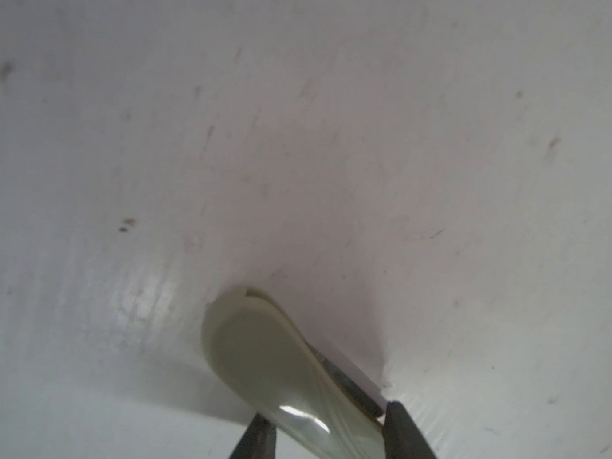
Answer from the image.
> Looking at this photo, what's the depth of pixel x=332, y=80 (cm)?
6.7 centimeters
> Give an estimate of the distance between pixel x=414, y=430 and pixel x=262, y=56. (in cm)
9.2 centimeters
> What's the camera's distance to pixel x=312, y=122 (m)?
0.069 meters
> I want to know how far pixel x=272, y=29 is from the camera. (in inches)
2.4 inches
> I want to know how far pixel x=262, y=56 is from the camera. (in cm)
6.3 centimeters
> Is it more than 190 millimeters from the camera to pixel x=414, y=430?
no
